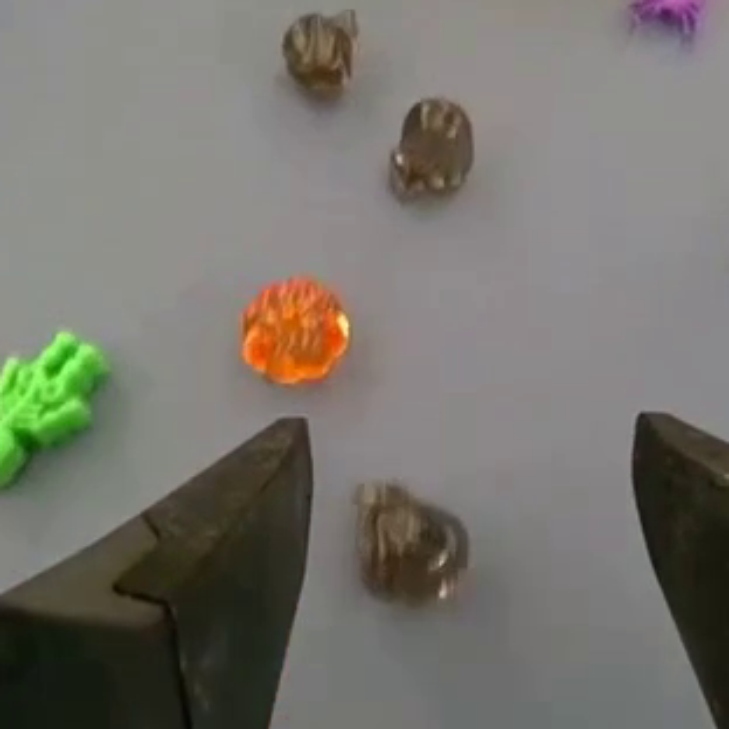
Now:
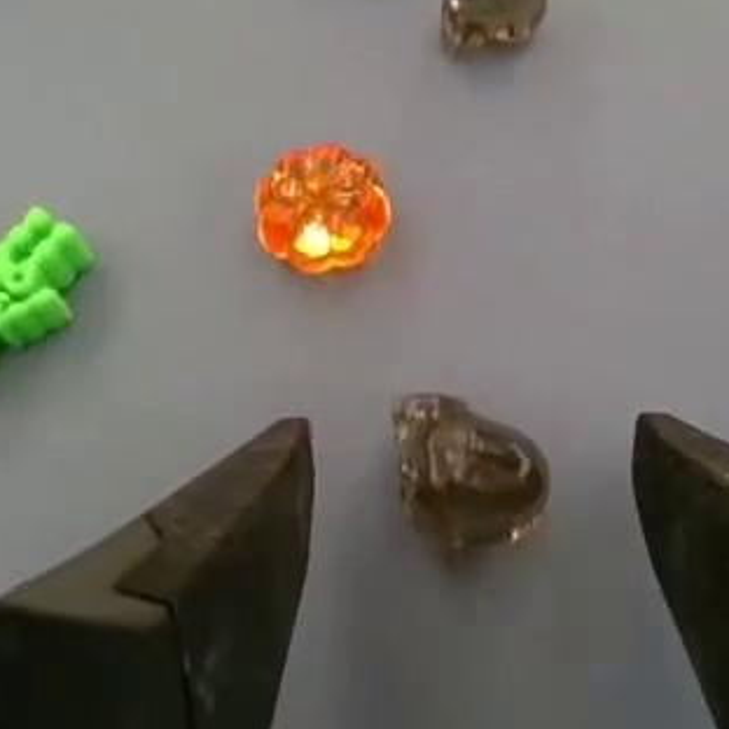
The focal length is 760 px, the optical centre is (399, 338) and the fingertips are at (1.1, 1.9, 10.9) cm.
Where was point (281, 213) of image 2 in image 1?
[262, 336]
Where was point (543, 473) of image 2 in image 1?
[467, 547]
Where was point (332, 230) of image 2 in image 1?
[303, 348]
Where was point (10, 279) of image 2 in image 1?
[44, 391]
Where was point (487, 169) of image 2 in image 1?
[427, 295]
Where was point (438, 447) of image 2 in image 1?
[384, 526]
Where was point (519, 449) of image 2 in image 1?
[448, 528]
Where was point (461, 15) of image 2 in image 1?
[405, 167]
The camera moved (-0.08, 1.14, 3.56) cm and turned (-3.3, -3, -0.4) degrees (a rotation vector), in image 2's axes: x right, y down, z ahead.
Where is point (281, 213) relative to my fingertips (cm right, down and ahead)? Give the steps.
Match in image 1: (262, 336)
Lens distortion: small
Without the rotation = (262, 336) rotated by (3.3, 3, 0.4) degrees = (303, 292)
Shift in y = 292 − 213 = 79 px
Pixels from centre = 292 − 338 = -46 px
Depth = (focal length × move down − pixels from centre × move ahead) ÷ shift = (760 × 1.14 − (-46) × 3.56) ÷ 79 = (866.4 − (-163.76)) ÷ 79 = 1030.16 ÷ 79 = 13.0 cm
Right of the camera = (x − centre x) × depth ÷ focal length = (281 − 399) × 13.0 ÷ 760 = -2.0 cm
Down from the camera = (y − centre y) × depth ÷ focal length = (213 − 338) × 13.0 ÷ 760 = -2.1 cm
From the fingertips = (right, down, depth) − fingertips = (-2.0, -2.1, 13.0) − (1.1, 1.9, 10.9) = (-3.1, -4.0, 2.1) cm
Would closing now pinch that exact spot? no
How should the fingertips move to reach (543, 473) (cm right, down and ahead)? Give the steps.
Match in image 1: (467, 547)
Lens distortion: small
Without the rotation = (467, 547) rotated by (3.3, 3, 0.4) degrees = (505, 502)
Shift in x = 505 − 543 = -38 px
Pixels from centre = 505 − 399 = 106 px
Depth = (focal length × move right − pixels from centre × move ahead) ÷ shift = (760 × (-0.08) − 106 × 3.56) ÷ (-38) = (-60.8 − 377.36) ÷ (-38) = -438.16 ÷ (-38) = 11.5 cm
Right of the camera = (x − centre x) × depth ÷ focal length = (543 − 399) × 11.5 ÷ 760 = 2.2 cm
Down from the camera = (y − centre y) × depth ÷ focal length = (473 − 338) × 11.5 ÷ 760 = 2.0 cm
From the fingertips = (right, down, depth) − fingertips = (2.2, 2.0, 11.5) − (1.1, 1.9, 10.9) = (1.1, 0.1, 0.6) cm
Would closing now pinch that exact spot? yes
